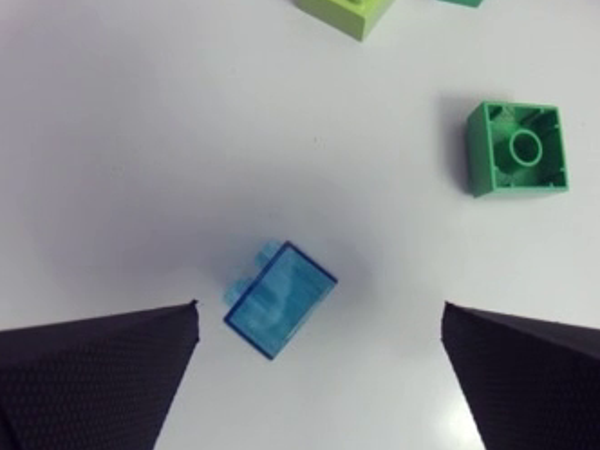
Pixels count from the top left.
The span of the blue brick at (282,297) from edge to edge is 2 centimetres.
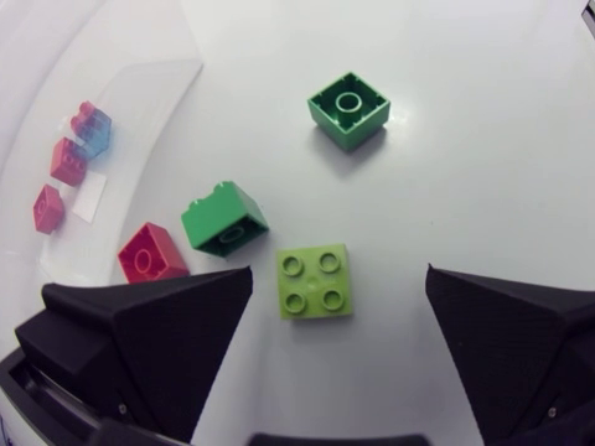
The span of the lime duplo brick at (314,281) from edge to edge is 3 centimetres.
